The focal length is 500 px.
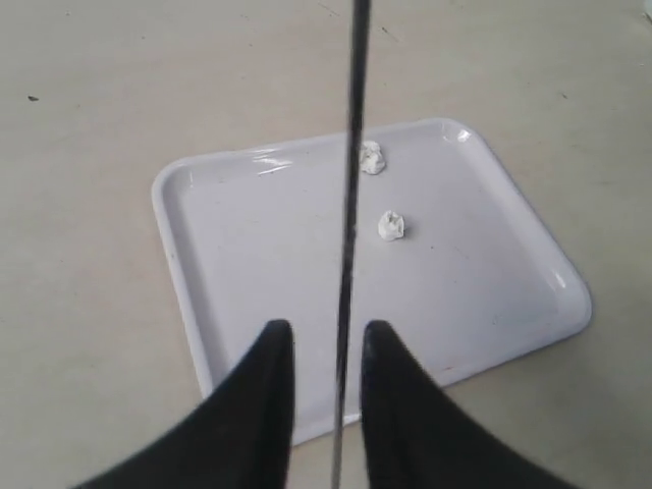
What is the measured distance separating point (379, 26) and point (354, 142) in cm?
15.1

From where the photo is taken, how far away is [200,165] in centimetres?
35.8

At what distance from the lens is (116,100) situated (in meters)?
0.381

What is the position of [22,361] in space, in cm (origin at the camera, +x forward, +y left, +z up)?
(26.6, 15.8, -7.3)

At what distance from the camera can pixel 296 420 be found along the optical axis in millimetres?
270

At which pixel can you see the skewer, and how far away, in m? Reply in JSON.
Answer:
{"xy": [351, 203], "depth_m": 0.358}

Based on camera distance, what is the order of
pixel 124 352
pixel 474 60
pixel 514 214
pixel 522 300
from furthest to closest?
pixel 474 60, pixel 514 214, pixel 522 300, pixel 124 352

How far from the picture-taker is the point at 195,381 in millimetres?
275

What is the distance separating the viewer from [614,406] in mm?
301

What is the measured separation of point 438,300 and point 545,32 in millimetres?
362

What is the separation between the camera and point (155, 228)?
1.067 feet

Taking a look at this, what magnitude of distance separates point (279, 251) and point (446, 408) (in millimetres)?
252

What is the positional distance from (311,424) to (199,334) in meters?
0.080

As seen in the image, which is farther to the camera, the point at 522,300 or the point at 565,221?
the point at 565,221

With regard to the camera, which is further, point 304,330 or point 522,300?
point 522,300

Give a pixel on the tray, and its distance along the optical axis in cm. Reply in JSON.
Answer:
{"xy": [255, 265], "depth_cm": 31.8}

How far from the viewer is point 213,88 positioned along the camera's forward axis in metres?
0.408

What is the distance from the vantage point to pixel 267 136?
0.389 meters

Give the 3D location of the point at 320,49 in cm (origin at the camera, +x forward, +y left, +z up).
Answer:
(46.3, 0.3, 15.9)
